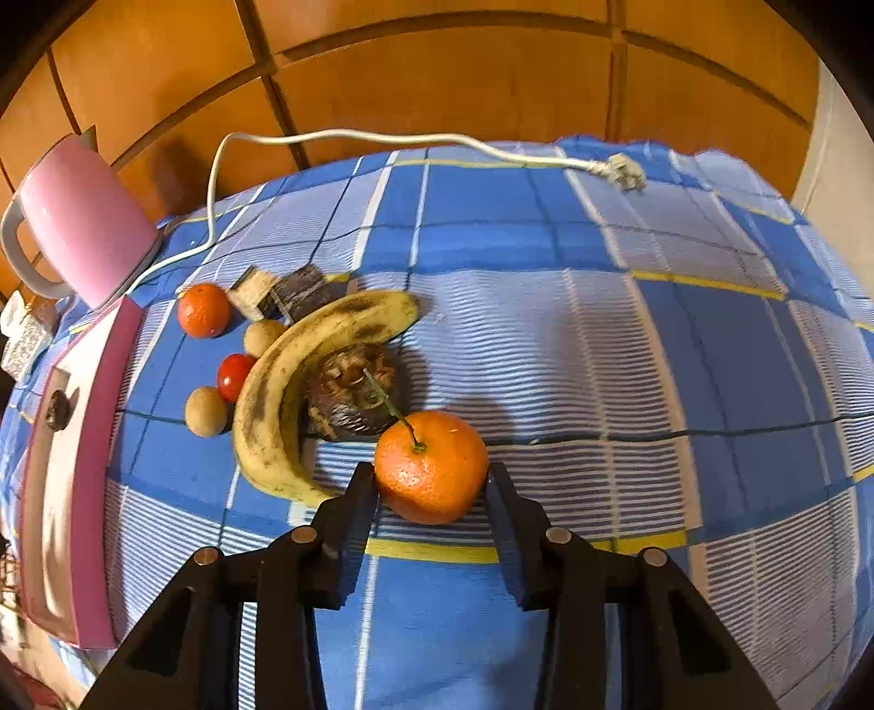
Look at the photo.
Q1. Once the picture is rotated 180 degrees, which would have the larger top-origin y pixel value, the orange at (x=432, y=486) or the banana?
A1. the banana

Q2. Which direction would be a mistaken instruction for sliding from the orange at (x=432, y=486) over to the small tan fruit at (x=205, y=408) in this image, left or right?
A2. right

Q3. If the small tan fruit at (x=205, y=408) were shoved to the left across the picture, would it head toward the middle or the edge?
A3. the edge

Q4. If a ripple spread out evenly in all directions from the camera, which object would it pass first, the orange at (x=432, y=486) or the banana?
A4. the orange

